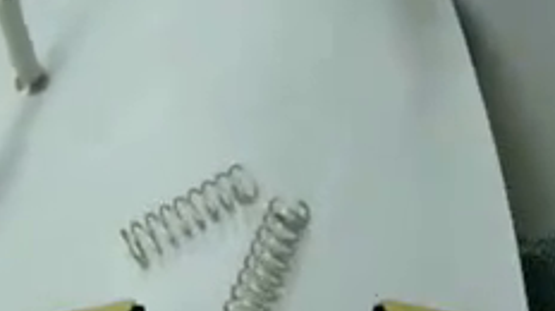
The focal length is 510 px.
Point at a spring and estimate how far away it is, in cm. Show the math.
Position in the image: (228, 190)
Endpoints: (128, 250), (249, 177)
Size in the image = √((249 - 128)² + (250 - 177)²) = 141 px
Real size ≈ 5.5 cm
Distance from the camera = focal length · real size / size in the image = 510 · 5.5 / 141 = 19.9 cm
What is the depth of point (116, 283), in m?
0.167
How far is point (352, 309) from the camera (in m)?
0.165
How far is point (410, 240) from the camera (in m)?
0.184
